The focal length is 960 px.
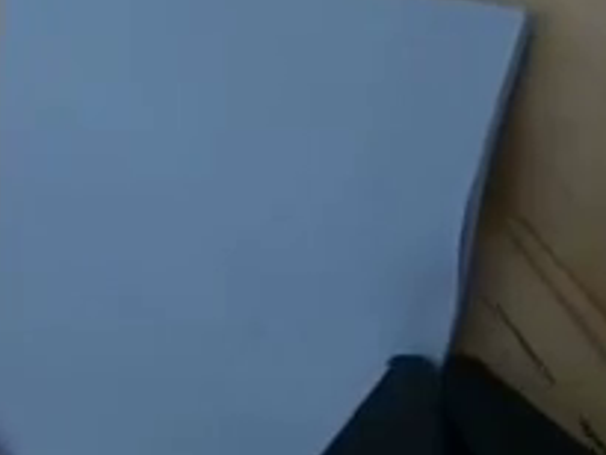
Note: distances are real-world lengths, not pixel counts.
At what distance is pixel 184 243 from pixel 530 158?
4.4cm

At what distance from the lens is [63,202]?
0.424 ft

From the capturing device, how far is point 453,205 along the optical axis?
0.100m

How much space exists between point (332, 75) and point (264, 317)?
0.030m

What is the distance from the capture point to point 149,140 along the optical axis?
12.0cm

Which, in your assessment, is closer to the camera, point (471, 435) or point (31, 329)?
point (471, 435)

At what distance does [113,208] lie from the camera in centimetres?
12.5

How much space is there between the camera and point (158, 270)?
122 millimetres

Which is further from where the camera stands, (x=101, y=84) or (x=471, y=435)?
(x=101, y=84)

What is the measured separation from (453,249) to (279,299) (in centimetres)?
2.3

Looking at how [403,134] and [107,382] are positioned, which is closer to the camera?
[403,134]

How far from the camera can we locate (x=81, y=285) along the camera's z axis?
129 mm

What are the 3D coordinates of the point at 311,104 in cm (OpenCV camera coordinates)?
(0.1, -1.4, 10.8)

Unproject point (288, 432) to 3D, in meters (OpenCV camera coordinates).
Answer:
(-0.002, 0.024, 0.114)

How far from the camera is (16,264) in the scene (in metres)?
0.135

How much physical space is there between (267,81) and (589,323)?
0.147 ft

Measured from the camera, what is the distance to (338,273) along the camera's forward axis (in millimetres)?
108

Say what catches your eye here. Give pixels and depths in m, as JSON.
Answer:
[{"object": "pale blue notepad", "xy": [240, 208], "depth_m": 0.114}]
